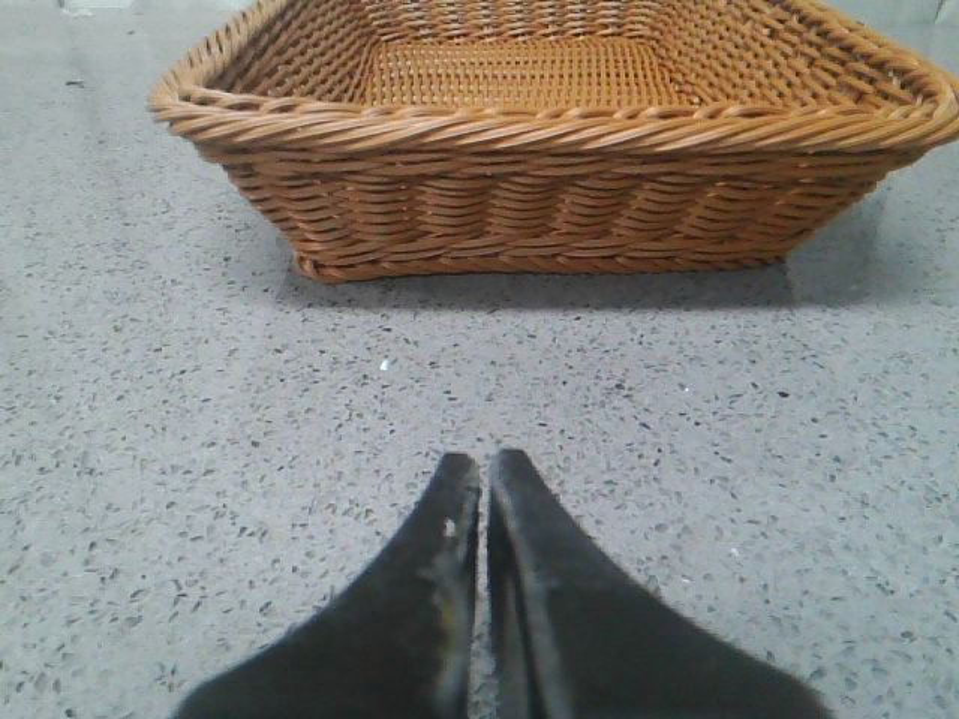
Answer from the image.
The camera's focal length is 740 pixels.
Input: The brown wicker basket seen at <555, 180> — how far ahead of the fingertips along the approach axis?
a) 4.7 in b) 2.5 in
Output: a
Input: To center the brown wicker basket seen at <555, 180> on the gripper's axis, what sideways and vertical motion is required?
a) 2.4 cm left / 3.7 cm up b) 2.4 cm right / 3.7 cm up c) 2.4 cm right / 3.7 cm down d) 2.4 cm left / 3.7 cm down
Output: b
